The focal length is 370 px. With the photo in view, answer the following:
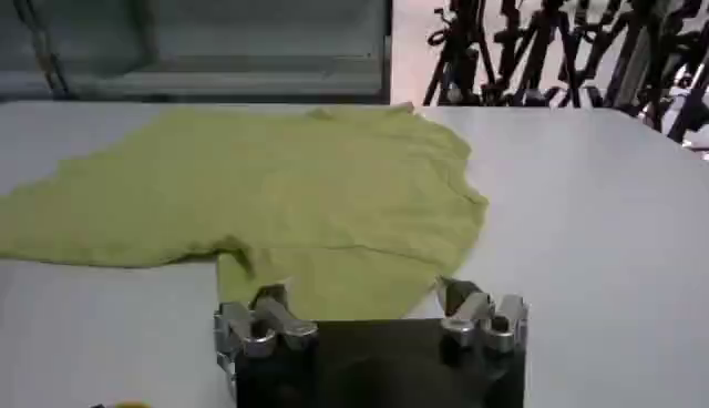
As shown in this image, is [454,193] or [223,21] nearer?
[454,193]

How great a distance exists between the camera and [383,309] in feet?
0.870

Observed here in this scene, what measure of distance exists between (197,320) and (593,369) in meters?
0.264

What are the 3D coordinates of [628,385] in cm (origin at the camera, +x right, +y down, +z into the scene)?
(16.0, 10.3, 21.5)

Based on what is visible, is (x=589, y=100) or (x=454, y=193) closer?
(x=454, y=193)

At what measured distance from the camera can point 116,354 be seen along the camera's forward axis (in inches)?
9.45

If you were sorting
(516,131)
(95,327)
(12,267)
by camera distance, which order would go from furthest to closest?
(516,131), (12,267), (95,327)

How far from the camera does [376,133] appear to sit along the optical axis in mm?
560

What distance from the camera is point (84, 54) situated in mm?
1128

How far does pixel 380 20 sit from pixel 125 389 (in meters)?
1.392

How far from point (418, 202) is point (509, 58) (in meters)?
0.995

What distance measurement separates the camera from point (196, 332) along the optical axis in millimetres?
255

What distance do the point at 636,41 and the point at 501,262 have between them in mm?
1242

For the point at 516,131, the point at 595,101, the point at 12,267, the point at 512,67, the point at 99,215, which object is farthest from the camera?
the point at 595,101

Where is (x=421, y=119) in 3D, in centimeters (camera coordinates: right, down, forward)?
(10.3, -15.1, 60.4)

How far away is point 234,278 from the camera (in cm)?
29.3

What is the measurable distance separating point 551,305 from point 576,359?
0.045 m

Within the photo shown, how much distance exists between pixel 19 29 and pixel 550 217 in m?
1.971

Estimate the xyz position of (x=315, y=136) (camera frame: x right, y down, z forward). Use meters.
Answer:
(-0.066, -0.112, 0.556)

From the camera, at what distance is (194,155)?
501 mm

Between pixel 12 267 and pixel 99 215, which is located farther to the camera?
pixel 99 215

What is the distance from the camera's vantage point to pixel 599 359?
0.230m

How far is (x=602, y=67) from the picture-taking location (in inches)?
51.38
